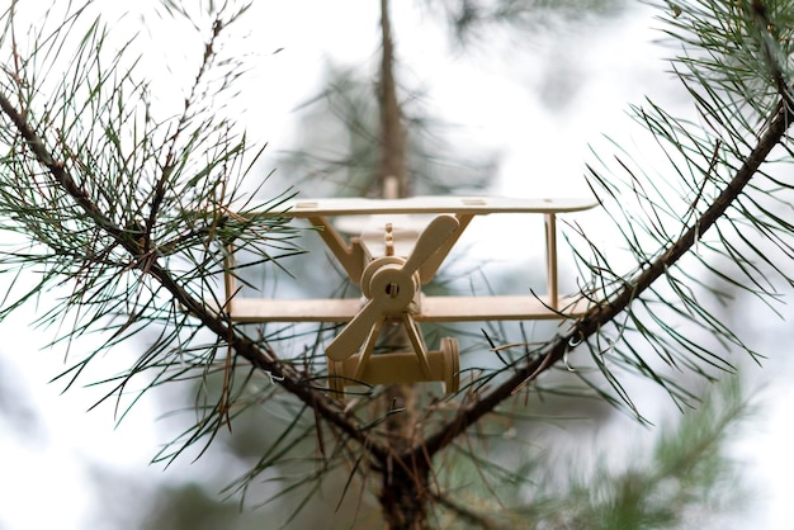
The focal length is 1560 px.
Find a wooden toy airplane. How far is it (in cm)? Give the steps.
Pixel: (402, 280)
Edge pixels: (235, 321), (595, 204)
Apparent size = √((595 - 235)² + (321 - 204)²) = 379 px
Real size ≈ 18.0 cm
Depth = focal length · real size / apparent size = 1560 · 18.0 / 379 = 74.1 cm
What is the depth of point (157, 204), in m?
0.668
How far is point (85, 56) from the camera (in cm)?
67.8
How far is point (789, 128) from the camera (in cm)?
65.9
